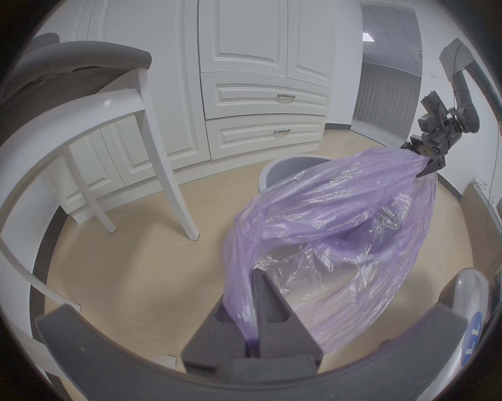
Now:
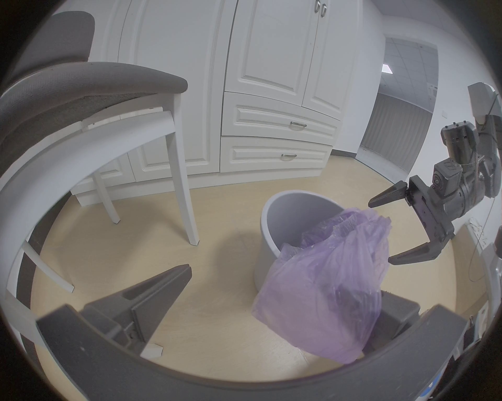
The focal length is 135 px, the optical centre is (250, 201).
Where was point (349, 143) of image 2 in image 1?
[342, 115]
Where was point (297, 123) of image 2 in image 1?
[285, 95]
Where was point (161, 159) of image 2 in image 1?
[147, 157]
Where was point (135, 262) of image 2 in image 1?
[135, 269]
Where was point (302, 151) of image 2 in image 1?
[295, 125]
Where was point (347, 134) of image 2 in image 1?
[338, 106]
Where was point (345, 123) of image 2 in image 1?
[334, 95]
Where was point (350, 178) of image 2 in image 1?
[349, 149]
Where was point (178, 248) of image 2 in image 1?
[178, 245]
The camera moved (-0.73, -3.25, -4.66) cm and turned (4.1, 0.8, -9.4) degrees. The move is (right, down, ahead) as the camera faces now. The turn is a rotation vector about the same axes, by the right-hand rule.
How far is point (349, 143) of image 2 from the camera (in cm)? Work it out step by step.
Match in image 1: (342, 115)
Lens distortion: too large to triangulate
Estimated depth ~ 171.8 cm
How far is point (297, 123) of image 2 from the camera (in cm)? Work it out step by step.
Match in image 1: (285, 95)
Lens distortion: too large to triangulate
Estimated depth ~ 62.7 cm
